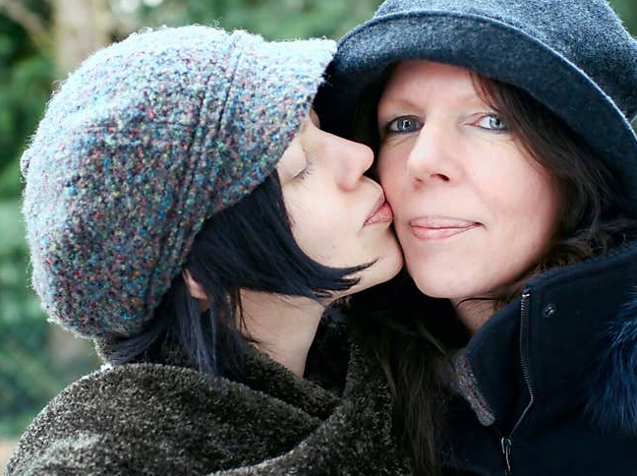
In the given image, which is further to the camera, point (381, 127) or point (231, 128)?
point (381, 127)

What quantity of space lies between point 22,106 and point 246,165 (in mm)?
5198

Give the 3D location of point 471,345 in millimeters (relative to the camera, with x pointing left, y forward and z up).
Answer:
(-312, 1987, -219)

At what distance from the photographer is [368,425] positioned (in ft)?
6.86

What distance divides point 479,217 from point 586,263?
0.25 metres

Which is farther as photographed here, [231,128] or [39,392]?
[39,392]

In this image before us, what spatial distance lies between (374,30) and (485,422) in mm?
875

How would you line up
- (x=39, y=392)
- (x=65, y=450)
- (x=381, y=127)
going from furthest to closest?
(x=39, y=392), (x=381, y=127), (x=65, y=450)

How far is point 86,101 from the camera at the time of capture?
1911 mm

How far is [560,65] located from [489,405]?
0.72m

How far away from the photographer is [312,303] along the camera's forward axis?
2.20 m

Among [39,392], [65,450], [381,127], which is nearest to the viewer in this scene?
[65,450]

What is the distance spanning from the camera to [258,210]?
1.99m

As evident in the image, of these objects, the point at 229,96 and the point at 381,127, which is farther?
the point at 381,127

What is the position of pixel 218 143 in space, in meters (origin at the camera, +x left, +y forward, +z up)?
(0.19, 1.89, 0.18)

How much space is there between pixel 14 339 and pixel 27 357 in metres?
0.13

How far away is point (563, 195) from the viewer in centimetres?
214

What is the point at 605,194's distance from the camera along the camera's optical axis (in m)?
2.09

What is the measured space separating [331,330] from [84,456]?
0.76 metres

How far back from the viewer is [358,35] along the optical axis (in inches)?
85.1

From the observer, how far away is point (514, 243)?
6.99 ft

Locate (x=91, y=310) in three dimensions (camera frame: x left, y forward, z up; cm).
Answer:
(46, 200, -15)

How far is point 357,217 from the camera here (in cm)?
217
